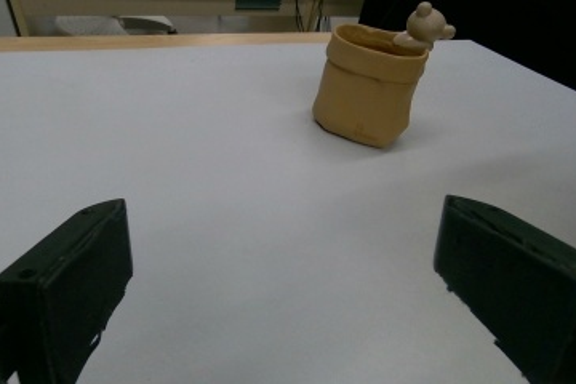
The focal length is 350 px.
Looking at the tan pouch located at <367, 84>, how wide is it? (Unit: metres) Roughly 0.072 meters.
